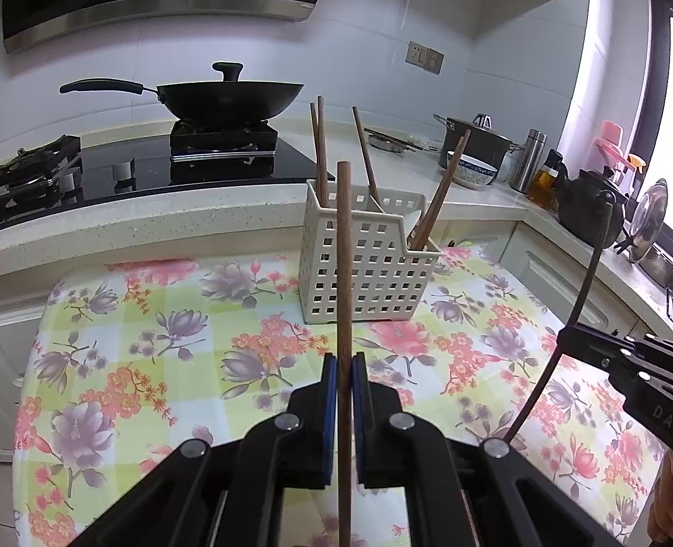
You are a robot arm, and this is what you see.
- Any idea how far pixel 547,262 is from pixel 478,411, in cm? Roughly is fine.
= 61
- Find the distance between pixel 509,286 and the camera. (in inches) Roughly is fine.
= 20
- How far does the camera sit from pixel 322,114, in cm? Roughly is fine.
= 30
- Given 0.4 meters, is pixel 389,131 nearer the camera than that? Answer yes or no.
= No
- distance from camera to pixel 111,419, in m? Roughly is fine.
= 0.20
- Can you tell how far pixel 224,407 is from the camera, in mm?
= 245
